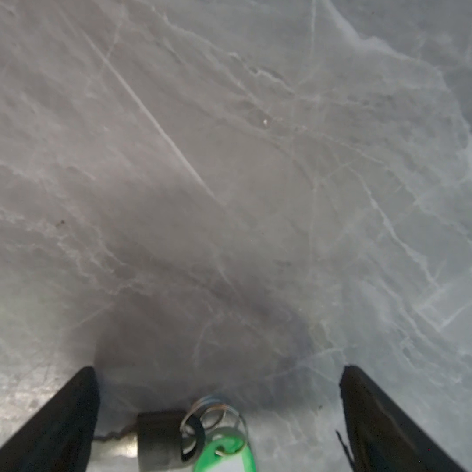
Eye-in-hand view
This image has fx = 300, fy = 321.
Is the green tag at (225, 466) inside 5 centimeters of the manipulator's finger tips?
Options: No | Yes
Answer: Yes
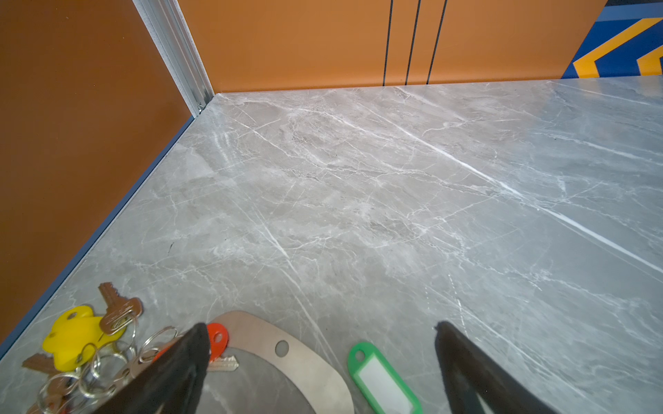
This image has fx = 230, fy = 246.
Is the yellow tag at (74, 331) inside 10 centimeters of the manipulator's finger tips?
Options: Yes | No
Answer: No
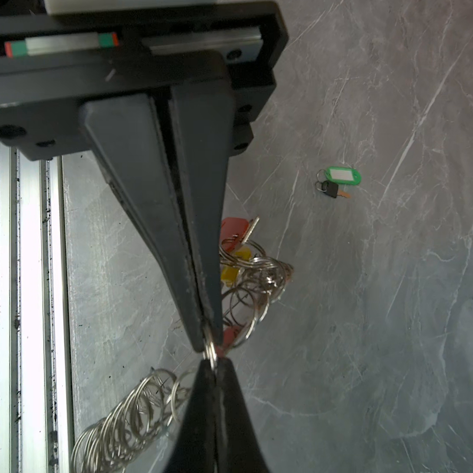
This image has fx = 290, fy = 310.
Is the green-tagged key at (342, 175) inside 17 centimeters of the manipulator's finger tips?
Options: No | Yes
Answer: No
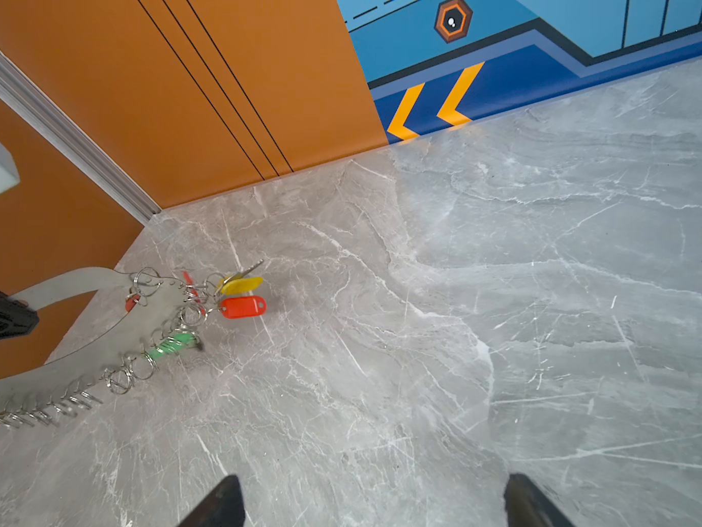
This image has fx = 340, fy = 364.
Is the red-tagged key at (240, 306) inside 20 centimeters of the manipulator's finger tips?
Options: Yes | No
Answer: No
